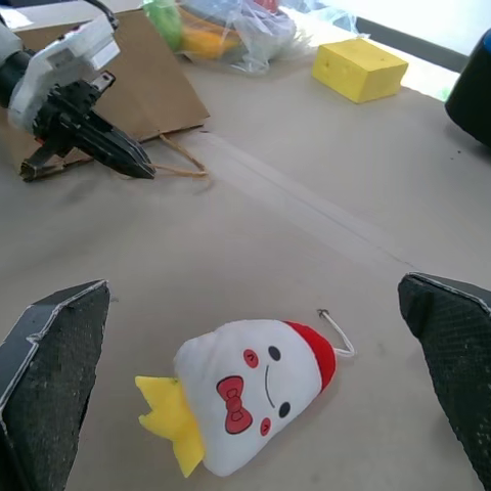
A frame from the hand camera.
width of the chick at (251, 404)? -> 67 mm
What does the chick at (251, 404) measure lengthwise? -> 103 mm
